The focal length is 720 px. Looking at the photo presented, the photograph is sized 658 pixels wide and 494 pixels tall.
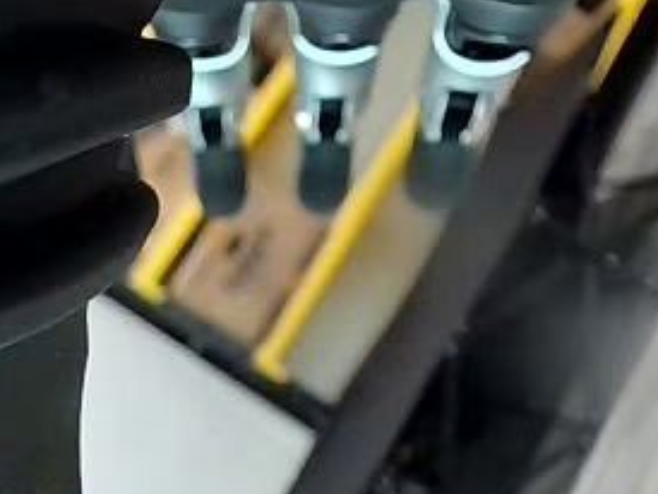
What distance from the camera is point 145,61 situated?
61 mm

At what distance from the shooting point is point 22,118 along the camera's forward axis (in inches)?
1.98

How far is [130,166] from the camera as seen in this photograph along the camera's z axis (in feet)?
0.23

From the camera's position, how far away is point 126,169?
0.07 meters

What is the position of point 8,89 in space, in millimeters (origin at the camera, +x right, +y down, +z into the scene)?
(-23, -11, 50)

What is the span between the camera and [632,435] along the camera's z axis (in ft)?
3.89

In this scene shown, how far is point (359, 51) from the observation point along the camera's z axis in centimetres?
14.2

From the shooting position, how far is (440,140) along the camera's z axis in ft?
0.49

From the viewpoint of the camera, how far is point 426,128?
15.0 centimetres

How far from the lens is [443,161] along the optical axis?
15.5cm
